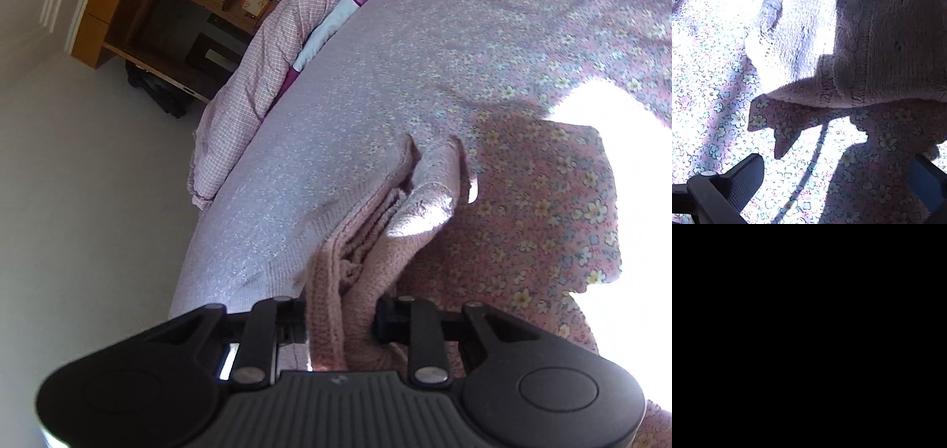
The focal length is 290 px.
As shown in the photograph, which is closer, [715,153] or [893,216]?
[893,216]

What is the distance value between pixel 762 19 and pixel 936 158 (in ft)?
0.51

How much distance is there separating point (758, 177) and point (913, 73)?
12.0 centimetres

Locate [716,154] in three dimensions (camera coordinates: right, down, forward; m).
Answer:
(-0.070, 0.032, 0.206)

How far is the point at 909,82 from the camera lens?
182 mm

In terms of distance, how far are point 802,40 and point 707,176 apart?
123 mm

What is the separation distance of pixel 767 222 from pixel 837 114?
0.09 m

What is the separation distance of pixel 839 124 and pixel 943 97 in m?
0.07

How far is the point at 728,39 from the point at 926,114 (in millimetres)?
177

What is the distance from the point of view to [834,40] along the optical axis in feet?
0.65

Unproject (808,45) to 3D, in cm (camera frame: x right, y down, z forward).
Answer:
(-0.1, -4.6, 19.6)

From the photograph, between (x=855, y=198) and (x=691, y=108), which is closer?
(x=855, y=198)

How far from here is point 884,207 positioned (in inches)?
6.78

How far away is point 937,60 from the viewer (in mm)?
185

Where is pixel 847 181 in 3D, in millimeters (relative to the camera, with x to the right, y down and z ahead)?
(24, 45, 183)

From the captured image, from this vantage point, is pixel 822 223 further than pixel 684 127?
No

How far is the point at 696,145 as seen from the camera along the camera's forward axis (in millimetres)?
211

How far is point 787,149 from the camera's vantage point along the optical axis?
20.1cm

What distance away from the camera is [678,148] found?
0.694ft

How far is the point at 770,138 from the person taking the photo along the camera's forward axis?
206mm

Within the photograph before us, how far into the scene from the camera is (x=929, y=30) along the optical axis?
19.5 cm
